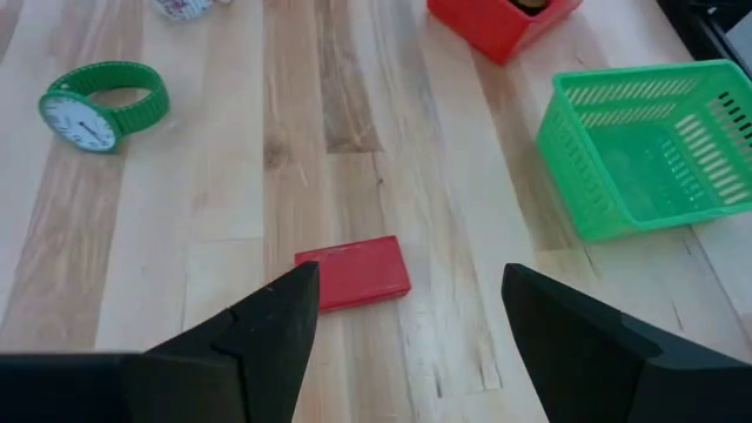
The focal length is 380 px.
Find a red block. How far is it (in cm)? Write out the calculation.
Location: (364, 277)
Edges: (347, 245), (358, 305)
Span in the image = sqrt((358 - 347)**2 + (305 - 245)**2) = 61 px
Physical span ~ 3.5 cm
Depth = focal length * physical span / span in the image = 380 * 3.5 / 61 = 21.8 cm
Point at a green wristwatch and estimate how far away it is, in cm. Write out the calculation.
Location: (92, 125)
Edges: (59, 133), (152, 69)
Span in the image = sqrt((152 - 59)**2 + (133 - 69)**2) = 113 px
Physical span ~ 7.0 cm
Depth = focal length * physical span / span in the image = 380 * 7.0 / 113 = 23.5 cm
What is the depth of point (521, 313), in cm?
9.4
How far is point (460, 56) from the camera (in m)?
0.328
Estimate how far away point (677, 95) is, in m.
0.291
